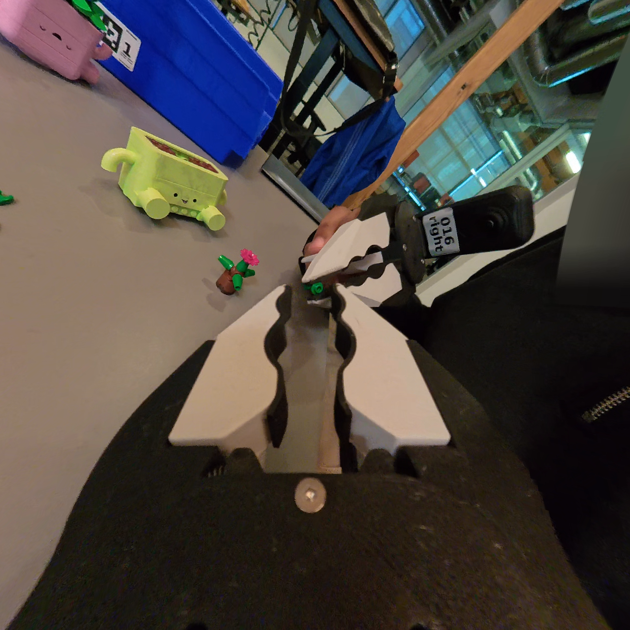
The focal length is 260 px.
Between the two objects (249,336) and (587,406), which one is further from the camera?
(587,406)

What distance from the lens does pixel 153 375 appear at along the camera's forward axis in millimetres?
135

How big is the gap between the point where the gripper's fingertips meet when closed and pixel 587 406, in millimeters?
195

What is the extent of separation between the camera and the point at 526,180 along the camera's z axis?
3.838 meters

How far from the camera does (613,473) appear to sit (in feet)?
0.492

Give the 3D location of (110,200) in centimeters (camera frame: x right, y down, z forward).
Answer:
(-13.9, -7.8, 17.9)

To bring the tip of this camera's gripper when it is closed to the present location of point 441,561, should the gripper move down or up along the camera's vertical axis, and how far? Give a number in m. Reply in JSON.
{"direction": "down", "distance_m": 0.054}

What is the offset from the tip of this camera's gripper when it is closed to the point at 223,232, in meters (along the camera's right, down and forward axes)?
(-0.087, -0.065, 0.101)

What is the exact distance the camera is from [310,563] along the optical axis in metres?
0.042

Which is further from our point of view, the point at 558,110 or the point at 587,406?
the point at 558,110

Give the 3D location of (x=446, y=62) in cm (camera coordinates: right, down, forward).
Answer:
(232.7, -446.6, 466.9)

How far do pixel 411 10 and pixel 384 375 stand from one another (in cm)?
723.3

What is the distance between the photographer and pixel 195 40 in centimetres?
25.2

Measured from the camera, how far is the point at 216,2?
322.0cm

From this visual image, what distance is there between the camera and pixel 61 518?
0.088 meters

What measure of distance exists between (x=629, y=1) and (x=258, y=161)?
2.994 metres

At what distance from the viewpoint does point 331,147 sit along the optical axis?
67.83 inches

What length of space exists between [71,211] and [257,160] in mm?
352

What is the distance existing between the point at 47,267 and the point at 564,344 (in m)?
0.334

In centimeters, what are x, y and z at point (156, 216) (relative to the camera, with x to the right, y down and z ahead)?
(-11.1, -6.9, 18.5)

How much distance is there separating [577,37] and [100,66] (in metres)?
4.053

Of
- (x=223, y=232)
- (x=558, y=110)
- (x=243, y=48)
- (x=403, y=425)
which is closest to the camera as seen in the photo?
(x=403, y=425)

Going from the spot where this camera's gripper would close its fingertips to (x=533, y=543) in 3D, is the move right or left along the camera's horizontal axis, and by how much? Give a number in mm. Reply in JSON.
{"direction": "right", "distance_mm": 39}

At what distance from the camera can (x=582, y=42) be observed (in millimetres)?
2514

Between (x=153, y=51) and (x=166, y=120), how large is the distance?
5.7cm

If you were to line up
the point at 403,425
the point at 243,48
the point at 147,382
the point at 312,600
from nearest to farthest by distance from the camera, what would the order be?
the point at 312,600
the point at 403,425
the point at 147,382
the point at 243,48
